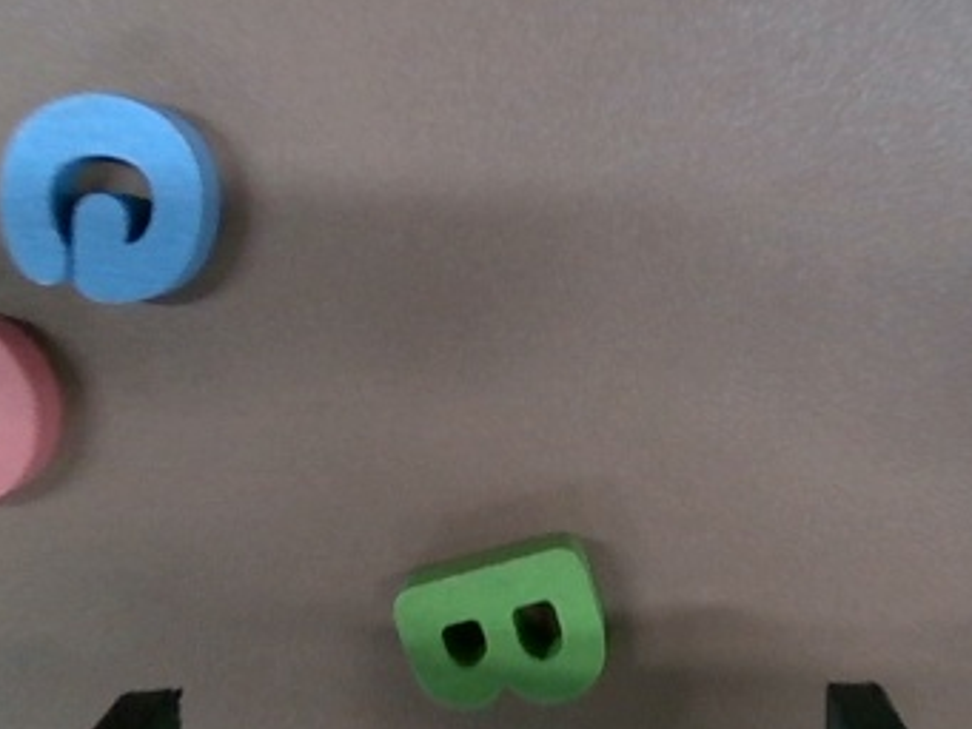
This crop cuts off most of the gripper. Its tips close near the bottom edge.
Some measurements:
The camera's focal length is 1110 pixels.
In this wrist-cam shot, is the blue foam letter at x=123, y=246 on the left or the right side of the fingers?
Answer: Left
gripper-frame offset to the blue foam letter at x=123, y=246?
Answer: Left: 0.056 meters, up: 0.068 meters, forward: 0.008 meters
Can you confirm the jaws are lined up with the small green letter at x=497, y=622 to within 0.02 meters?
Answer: Yes
